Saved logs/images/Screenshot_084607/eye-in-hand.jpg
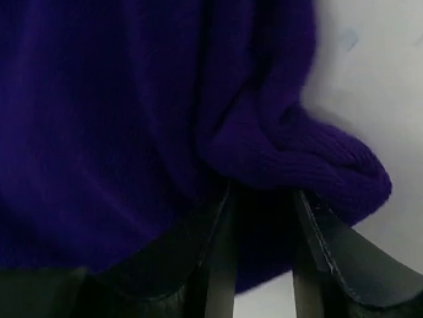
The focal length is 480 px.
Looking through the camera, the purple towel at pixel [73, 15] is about 5.5 inches away.
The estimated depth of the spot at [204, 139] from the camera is 5.5 inches.
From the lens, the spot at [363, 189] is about 5.5 inches away.
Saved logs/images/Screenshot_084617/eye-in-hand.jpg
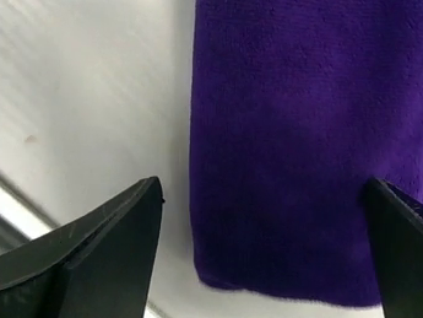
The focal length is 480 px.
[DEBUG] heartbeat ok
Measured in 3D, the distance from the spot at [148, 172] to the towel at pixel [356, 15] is 3.5 inches.
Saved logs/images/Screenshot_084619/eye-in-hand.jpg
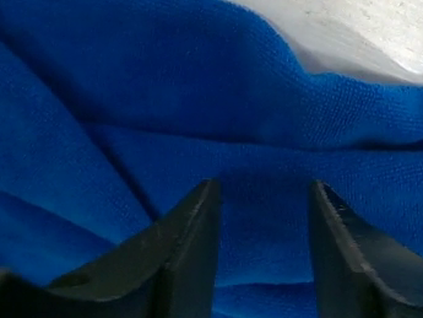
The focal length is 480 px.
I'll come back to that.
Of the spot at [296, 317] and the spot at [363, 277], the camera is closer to the spot at [363, 277].
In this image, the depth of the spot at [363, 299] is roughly 2.5 inches.
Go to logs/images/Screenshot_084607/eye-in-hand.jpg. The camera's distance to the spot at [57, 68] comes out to 5.8 inches.
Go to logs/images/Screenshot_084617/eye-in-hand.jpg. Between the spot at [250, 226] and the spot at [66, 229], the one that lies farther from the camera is the spot at [250, 226].
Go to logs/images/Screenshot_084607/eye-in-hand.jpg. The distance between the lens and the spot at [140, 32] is 5.3 inches.
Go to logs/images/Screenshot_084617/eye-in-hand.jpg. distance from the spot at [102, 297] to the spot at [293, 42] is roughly 3.3 inches
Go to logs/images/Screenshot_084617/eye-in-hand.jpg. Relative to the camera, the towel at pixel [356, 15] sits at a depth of 5.3 inches.
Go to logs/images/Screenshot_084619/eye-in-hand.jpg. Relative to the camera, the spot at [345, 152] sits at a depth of 6.1 inches.
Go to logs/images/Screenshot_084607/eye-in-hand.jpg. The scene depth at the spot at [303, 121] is 5.5 inches.
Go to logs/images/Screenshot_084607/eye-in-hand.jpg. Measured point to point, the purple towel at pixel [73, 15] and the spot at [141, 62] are 0.9 inches apart.
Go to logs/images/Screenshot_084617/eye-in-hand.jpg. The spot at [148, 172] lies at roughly 6.9 inches from the camera.
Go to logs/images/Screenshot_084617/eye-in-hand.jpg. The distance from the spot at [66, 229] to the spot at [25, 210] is 3.0 inches.
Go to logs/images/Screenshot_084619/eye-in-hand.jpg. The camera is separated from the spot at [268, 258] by 6.6 inches.
